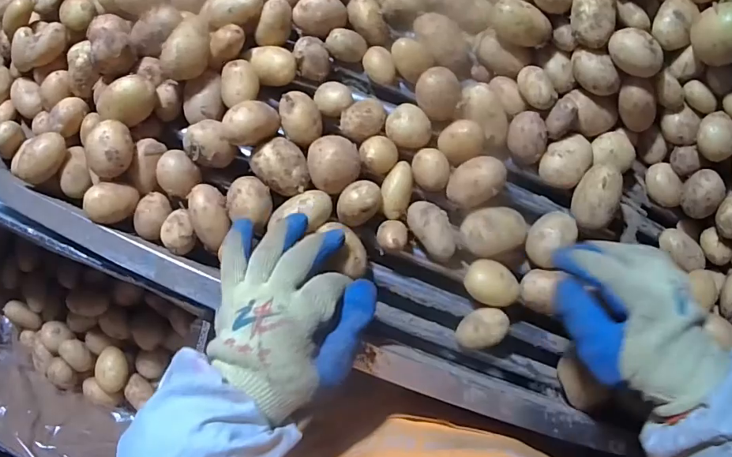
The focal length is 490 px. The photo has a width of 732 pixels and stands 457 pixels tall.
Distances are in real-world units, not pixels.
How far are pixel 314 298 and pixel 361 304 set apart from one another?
0.136 ft

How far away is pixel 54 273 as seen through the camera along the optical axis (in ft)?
1.961

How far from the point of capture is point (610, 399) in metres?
0.407

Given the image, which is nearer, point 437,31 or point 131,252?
point 131,252

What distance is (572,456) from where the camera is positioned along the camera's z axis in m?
0.410

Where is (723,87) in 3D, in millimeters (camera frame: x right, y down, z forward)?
(360, -144, 374)

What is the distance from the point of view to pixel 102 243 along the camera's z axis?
39.4 cm

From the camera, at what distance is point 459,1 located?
461 mm

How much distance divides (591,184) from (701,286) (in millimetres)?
158

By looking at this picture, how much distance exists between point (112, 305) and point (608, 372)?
610mm

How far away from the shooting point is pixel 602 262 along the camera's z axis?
0.323m

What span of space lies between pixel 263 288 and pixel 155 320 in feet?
1.237

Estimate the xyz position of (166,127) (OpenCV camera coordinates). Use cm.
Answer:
(-20.1, -10.3, 45.4)

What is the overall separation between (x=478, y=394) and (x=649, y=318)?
6.36 inches

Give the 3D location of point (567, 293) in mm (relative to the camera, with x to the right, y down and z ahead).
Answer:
(151, 48, 339)

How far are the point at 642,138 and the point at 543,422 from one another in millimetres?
311

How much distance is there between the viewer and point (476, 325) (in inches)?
16.23

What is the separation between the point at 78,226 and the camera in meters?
0.394

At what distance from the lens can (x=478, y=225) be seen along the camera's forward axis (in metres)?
0.422
